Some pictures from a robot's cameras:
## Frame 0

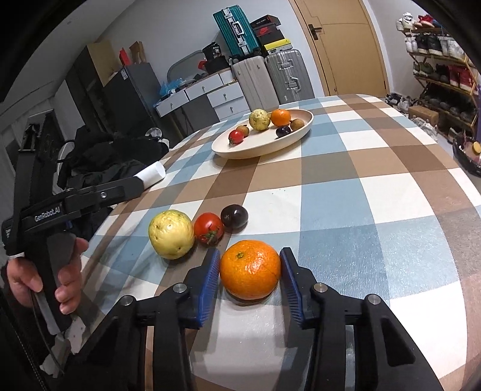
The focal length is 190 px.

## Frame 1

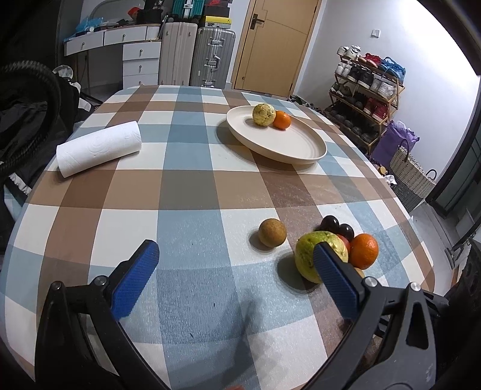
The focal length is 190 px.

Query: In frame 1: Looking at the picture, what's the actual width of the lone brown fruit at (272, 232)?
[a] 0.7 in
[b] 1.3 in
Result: b
